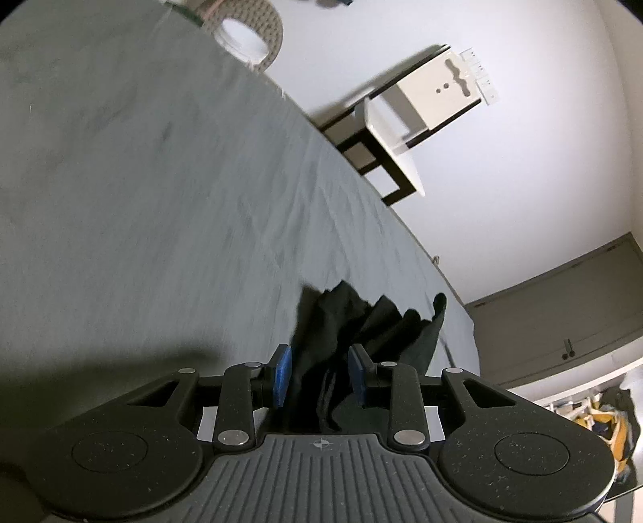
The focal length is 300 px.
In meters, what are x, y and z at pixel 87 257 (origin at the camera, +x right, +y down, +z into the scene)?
(-0.122, -0.012, 0.122)

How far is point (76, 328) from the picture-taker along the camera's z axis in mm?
108

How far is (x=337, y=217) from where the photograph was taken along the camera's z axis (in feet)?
1.13

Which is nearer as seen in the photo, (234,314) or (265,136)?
(234,314)

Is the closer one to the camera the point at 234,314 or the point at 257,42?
the point at 234,314

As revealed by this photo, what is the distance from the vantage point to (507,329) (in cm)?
215.2

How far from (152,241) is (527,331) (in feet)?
8.59

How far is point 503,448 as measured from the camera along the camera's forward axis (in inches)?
1.96

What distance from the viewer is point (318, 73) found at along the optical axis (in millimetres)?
1238

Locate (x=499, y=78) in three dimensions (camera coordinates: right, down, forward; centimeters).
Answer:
(92.9, -105.2, 109.2)

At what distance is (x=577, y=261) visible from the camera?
1.99m

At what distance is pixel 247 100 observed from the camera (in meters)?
0.28

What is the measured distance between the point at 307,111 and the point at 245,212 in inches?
57.12

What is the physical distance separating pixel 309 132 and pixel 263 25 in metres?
1.21

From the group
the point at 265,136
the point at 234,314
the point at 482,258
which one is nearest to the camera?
the point at 234,314

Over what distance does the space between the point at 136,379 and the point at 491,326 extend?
2669 millimetres

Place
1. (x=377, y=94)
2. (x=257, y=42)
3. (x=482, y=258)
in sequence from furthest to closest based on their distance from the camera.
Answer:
(x=482, y=258)
(x=377, y=94)
(x=257, y=42)

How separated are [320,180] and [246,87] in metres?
0.15

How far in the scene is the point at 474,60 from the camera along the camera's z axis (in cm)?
104.7

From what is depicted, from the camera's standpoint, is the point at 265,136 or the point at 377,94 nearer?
the point at 265,136

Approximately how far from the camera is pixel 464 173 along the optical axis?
158.5 cm

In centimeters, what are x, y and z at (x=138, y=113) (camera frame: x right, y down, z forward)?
(-13.6, -12.5, 16.9)

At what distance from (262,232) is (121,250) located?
4.67 inches
